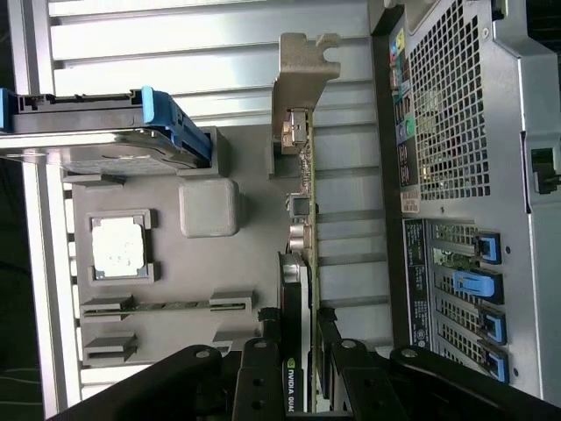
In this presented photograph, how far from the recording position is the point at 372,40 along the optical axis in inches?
11.73

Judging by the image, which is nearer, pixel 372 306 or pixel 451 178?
pixel 451 178

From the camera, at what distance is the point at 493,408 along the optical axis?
0.078m

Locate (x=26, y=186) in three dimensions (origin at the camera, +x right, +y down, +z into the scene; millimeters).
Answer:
(-236, -27, 318)

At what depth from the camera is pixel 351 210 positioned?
318mm

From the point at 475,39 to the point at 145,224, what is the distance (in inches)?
10.73

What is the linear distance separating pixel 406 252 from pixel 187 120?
0.691ft

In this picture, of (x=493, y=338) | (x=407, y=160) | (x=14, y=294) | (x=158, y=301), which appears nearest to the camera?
(x=493, y=338)

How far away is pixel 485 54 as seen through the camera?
0.554 feet

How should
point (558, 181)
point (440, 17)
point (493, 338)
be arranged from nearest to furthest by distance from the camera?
point (558, 181) < point (493, 338) < point (440, 17)

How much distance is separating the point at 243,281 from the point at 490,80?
23.9 centimetres

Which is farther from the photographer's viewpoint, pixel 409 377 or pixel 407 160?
pixel 407 160

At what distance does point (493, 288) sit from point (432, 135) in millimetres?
109

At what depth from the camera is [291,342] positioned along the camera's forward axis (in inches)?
5.54

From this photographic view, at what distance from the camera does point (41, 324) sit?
1.051 feet

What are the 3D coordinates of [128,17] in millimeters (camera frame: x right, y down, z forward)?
(-140, -183, 317)

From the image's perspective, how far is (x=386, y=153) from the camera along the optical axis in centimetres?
29.9

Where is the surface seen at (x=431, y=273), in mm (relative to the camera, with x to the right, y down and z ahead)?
(131, 50, 295)

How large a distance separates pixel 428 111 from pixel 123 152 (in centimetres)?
19.8

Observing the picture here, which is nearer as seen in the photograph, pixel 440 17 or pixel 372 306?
pixel 440 17

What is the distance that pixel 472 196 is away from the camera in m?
0.191

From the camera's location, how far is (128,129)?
0.163 metres

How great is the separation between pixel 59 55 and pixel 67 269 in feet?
0.656
